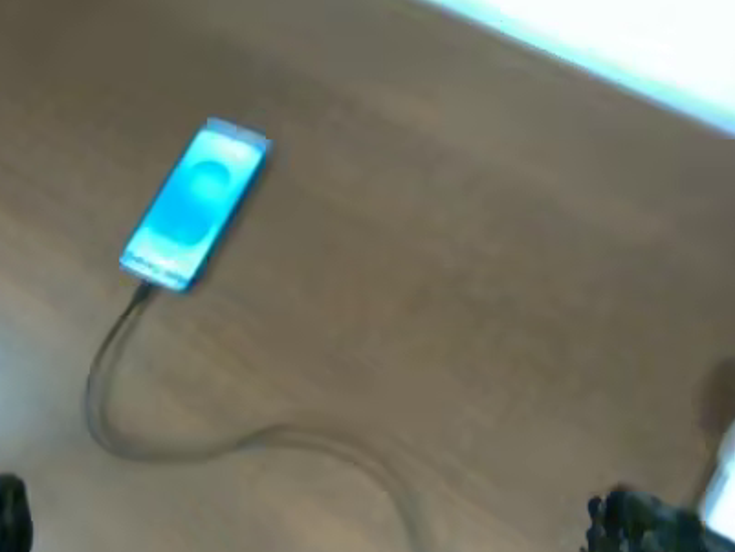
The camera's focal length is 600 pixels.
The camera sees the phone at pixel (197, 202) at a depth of 544 millimetres.
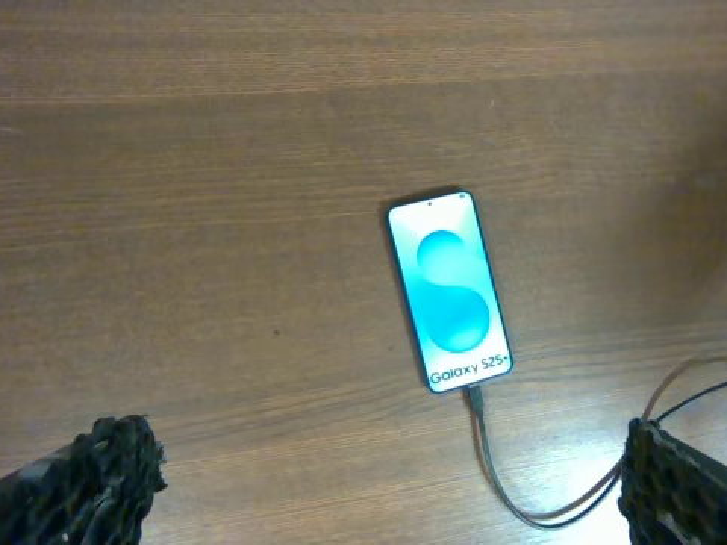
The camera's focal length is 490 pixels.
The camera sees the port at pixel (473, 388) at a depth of 410 millimetres.
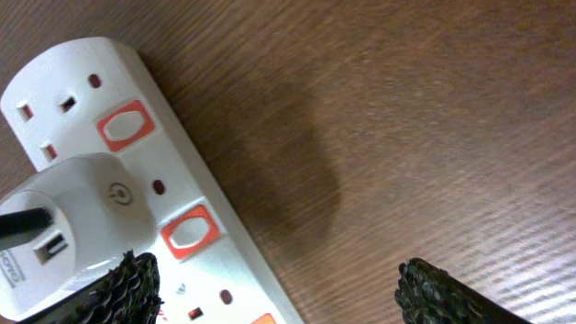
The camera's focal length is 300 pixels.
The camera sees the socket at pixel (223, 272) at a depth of 129 millimetres.
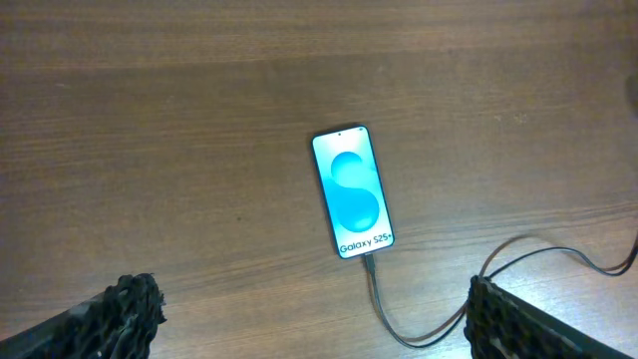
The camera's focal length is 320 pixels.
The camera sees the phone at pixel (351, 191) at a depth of 407 millimetres.
